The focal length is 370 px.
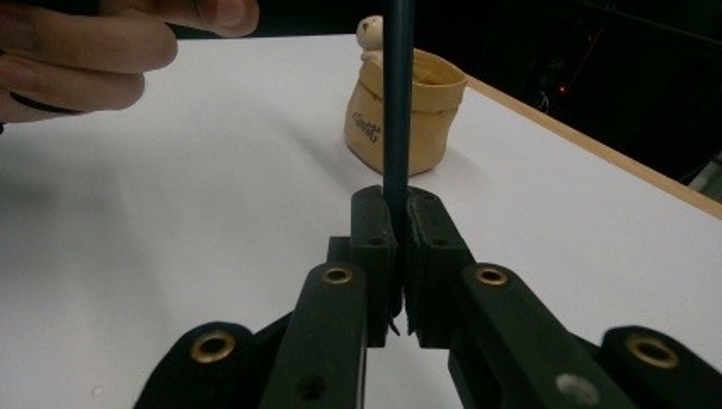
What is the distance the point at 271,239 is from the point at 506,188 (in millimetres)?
195

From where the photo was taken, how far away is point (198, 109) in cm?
31.8

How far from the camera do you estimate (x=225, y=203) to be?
232mm

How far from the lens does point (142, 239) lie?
0.654ft

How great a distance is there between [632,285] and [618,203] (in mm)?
103

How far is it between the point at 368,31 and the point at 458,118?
0.591ft

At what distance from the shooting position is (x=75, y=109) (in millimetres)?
145

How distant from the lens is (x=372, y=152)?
0.279m

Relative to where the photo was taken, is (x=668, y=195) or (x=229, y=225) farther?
(x=668, y=195)

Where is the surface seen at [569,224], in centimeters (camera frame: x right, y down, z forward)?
(15.8, 1.5, 27.8)

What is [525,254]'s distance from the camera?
243 millimetres

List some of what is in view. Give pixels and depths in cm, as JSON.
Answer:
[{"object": "tan pouch-shaped holder", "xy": [431, 121], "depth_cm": 25.8}]

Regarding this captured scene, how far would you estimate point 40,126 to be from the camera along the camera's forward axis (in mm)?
261

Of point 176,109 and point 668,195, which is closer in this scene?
point 176,109

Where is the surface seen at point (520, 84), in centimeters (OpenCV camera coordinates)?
(66.8, -50.0, 154.2)

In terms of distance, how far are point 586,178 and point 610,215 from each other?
55mm

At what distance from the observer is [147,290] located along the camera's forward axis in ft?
0.576

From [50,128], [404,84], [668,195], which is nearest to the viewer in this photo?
[404,84]
